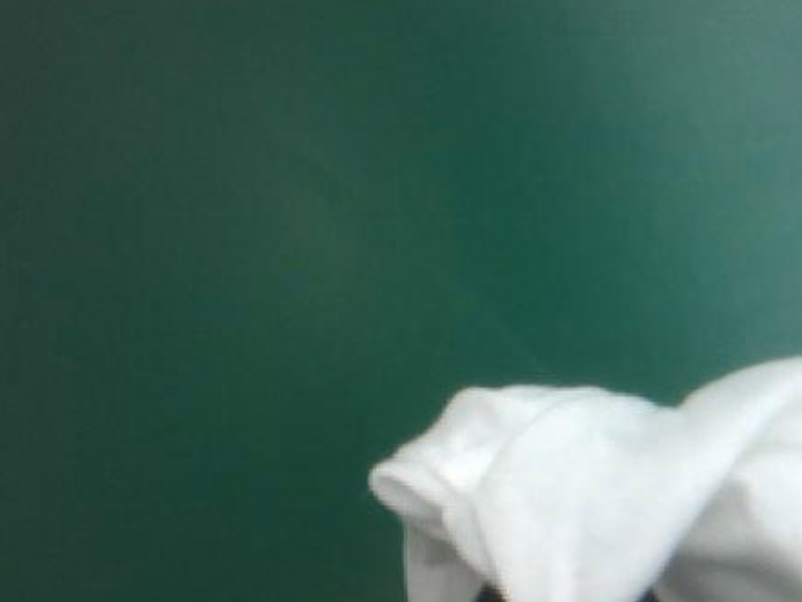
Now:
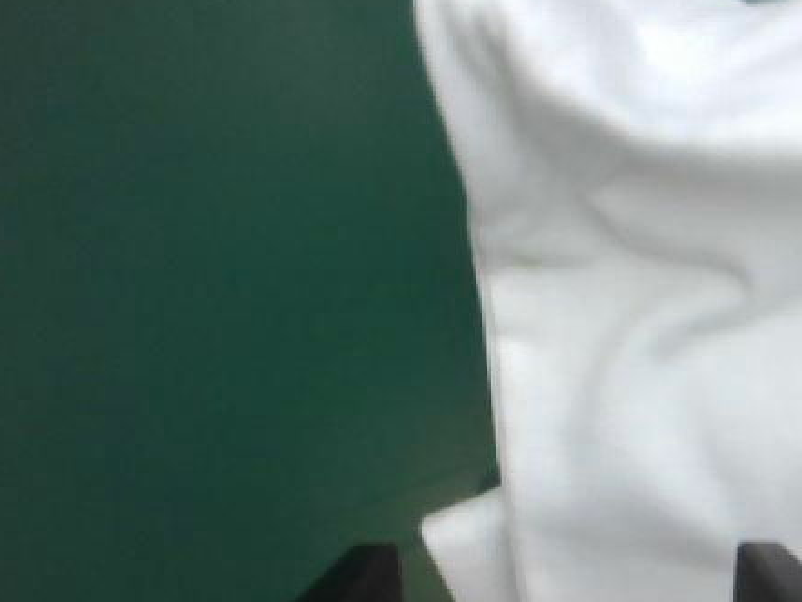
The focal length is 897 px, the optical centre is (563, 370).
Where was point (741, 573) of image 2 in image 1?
on the gripper
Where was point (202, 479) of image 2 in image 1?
out of view
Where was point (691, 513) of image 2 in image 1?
out of view
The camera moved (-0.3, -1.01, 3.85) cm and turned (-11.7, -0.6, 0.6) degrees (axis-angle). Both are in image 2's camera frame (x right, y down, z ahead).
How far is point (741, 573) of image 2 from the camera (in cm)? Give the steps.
Same point in image 1: it moves with the camera, so can't triangulate
Estimated depth ≈ 11.1 cm
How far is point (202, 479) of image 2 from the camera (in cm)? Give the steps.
Same point in image 1: out of view, so can't triangulate
Estimated depth ≈ 19.7 cm
